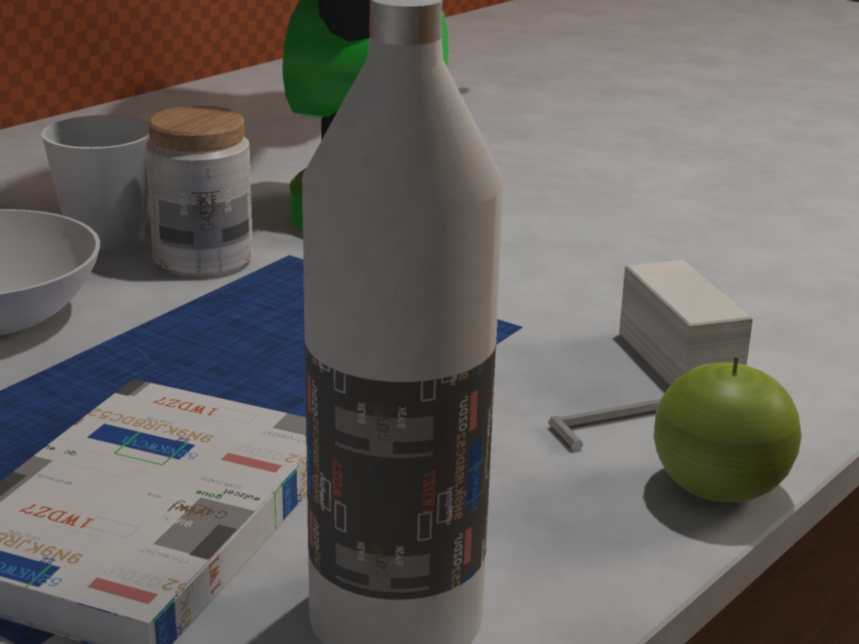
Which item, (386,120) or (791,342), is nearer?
(386,120)

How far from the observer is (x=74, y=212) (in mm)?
1119

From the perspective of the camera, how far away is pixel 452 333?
60.4 centimetres

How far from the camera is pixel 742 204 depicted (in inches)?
49.81

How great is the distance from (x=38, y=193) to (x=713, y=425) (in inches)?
28.09

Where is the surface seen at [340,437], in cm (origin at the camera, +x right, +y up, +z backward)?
(-4.0, -5.2, -62.8)

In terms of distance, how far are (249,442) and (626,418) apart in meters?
0.247

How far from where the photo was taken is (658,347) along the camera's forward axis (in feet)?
3.122

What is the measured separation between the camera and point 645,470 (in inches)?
33.22

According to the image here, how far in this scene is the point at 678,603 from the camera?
2.377 ft

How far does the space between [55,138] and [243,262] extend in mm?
192

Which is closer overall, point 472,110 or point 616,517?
point 616,517

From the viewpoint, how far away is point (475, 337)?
0.614 metres

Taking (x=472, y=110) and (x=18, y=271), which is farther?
(x=472, y=110)

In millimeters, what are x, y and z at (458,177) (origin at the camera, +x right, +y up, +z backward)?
(12, 60, -582)

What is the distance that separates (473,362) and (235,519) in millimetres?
193

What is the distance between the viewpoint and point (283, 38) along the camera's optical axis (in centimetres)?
167.6
